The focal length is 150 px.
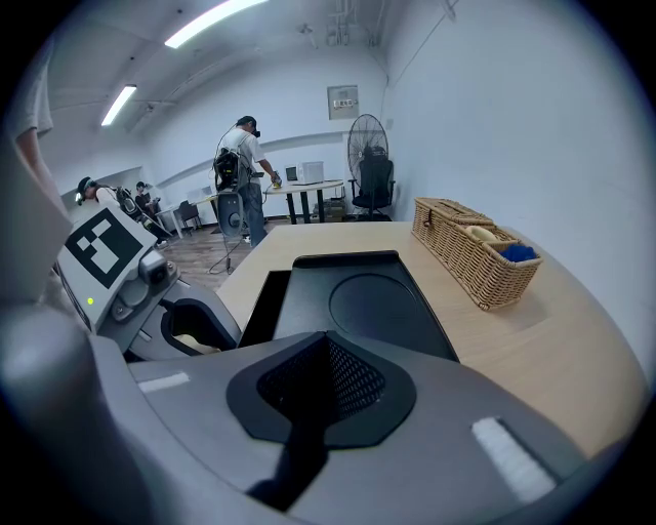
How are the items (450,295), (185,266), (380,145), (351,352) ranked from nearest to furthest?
(351,352) → (450,295) → (380,145) → (185,266)

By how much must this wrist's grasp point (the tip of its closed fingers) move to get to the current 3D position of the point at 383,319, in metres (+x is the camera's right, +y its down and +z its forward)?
(0.055, 0.001, 0.018)

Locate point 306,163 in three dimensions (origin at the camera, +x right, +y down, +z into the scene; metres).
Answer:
(-0.230, -1.001, 1.495)

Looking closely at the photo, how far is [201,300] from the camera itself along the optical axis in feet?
0.422

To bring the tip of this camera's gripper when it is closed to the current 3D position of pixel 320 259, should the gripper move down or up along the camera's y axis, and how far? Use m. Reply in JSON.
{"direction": "up", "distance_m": 0.050}

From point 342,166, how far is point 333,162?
164 millimetres

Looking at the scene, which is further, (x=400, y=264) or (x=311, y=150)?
(x=311, y=150)

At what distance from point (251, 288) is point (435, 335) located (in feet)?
0.940

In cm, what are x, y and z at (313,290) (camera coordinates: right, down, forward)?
(-1.6, 3.5, 16.1)

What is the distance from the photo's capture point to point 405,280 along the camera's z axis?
6.24 inches

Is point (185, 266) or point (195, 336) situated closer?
point (195, 336)

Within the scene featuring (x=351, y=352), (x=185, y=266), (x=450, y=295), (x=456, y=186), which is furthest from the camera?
(x=185, y=266)

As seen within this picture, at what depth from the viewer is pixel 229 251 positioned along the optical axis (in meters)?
1.954

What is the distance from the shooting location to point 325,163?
2304mm

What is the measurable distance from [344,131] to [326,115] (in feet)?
1.256

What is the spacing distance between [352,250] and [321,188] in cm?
128.2

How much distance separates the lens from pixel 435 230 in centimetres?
30.7

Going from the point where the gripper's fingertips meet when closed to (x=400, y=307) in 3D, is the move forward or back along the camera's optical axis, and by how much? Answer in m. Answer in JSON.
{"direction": "forward", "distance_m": 0.026}

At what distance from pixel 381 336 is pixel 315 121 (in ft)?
9.260

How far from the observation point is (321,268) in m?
0.192

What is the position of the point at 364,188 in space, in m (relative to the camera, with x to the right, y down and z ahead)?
(0.412, -0.801, 1.678)

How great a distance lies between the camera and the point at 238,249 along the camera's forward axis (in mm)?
1995

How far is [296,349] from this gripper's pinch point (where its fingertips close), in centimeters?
3.6

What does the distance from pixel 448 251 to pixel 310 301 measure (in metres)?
0.291

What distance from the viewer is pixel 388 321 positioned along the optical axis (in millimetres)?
122

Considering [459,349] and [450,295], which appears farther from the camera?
[450,295]

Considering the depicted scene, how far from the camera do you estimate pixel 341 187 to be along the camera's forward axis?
7.904ft
